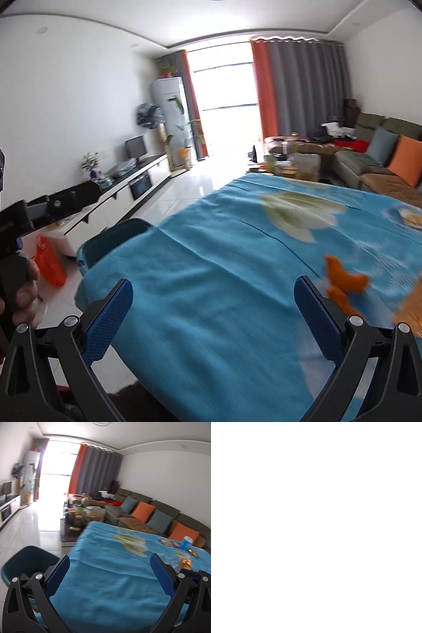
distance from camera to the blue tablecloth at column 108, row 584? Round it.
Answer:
20cm
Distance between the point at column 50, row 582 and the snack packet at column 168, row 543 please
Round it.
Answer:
57cm
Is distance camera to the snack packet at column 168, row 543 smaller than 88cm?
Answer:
yes
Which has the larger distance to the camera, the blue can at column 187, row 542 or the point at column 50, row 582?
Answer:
the blue can at column 187, row 542
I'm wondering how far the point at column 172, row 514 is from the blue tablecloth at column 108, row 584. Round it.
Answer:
193cm
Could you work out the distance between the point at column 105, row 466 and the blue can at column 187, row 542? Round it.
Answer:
406cm
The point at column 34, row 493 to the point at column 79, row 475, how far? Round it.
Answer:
184cm
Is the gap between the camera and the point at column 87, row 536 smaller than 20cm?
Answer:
no
